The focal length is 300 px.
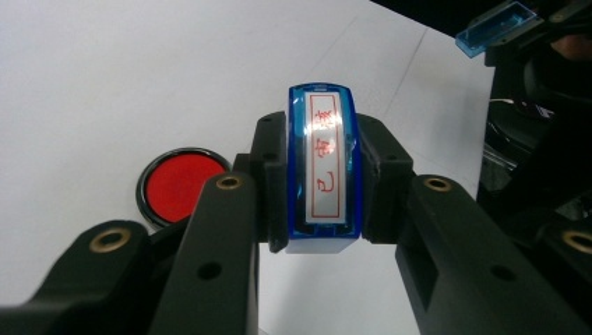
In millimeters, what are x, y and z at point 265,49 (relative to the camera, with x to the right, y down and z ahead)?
(-33, -130, 333)

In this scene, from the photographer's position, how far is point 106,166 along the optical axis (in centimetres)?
21.9

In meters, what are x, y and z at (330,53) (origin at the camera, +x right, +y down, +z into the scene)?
(0.040, -0.133, 0.353)

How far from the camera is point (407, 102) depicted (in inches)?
13.06

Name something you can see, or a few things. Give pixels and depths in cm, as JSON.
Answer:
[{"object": "blue stamp", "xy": [321, 170], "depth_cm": 9.5}]

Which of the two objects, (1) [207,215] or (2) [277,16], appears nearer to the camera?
(1) [207,215]

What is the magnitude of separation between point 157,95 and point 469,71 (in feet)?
1.231

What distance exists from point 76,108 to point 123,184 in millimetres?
86

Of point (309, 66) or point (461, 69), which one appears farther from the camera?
point (461, 69)

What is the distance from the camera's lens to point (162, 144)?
240mm

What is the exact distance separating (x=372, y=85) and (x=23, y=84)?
0.320 meters

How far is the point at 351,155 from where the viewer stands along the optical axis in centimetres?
9.6

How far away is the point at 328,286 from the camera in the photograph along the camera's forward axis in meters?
0.204

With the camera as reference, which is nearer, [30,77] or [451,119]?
[30,77]

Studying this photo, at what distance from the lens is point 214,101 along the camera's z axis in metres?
0.275

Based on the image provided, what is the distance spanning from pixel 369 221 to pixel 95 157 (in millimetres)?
216

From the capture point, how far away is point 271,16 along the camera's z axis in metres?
0.372

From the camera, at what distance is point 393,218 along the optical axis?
0.295 ft
